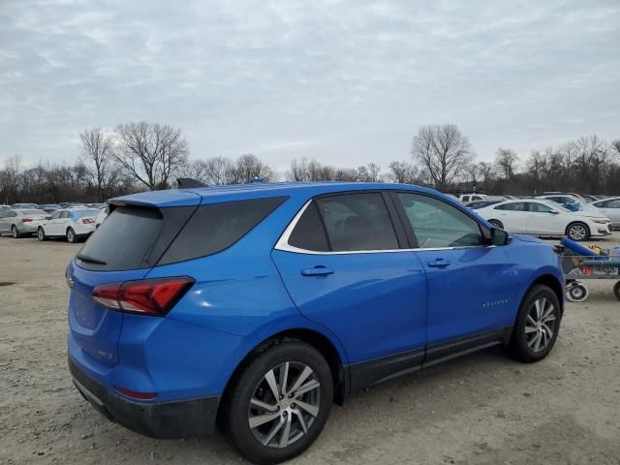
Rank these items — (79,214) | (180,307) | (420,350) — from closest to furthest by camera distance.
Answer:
1. (180,307)
2. (420,350)
3. (79,214)

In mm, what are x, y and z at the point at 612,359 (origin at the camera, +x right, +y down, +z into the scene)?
(2929, 1232, 4656)

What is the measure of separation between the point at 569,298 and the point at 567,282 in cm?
25

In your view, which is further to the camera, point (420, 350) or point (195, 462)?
point (420, 350)

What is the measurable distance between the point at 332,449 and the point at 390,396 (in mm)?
947

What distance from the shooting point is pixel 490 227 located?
168 inches

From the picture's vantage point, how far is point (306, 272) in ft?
9.75

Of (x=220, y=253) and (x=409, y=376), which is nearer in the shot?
(x=220, y=253)

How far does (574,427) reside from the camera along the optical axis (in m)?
3.38

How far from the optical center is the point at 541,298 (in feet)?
15.0

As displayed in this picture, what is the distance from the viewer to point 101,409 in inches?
109

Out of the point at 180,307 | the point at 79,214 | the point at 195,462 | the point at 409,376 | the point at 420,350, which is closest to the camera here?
the point at 180,307

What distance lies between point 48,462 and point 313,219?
2.27 m

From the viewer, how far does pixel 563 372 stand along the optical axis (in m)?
4.37

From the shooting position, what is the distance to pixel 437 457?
3.02 metres

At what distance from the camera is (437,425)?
11.3 feet

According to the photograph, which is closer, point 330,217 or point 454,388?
point 330,217

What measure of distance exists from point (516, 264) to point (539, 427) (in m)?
1.45

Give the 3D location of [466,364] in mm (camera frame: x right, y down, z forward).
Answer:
(1497, 1265, 4605)

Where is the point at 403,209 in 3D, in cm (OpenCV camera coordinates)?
(73, -18, 374)

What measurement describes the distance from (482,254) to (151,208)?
2689 mm

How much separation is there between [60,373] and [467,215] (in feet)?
13.1

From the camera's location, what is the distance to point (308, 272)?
298 cm
